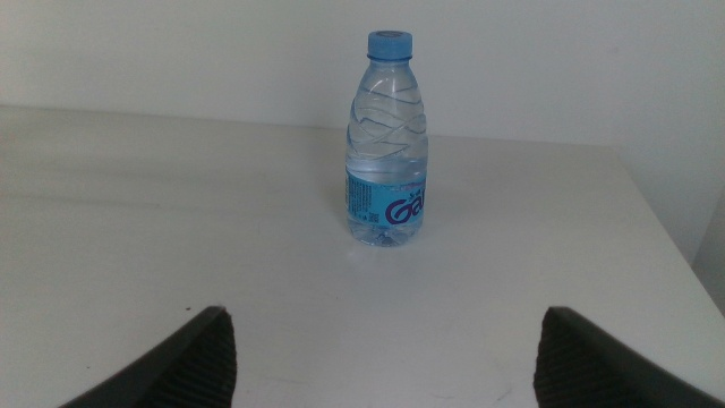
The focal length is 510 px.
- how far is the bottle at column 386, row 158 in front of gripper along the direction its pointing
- Approximately 27.0 centimetres.
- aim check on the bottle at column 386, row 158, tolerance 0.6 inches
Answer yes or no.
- No
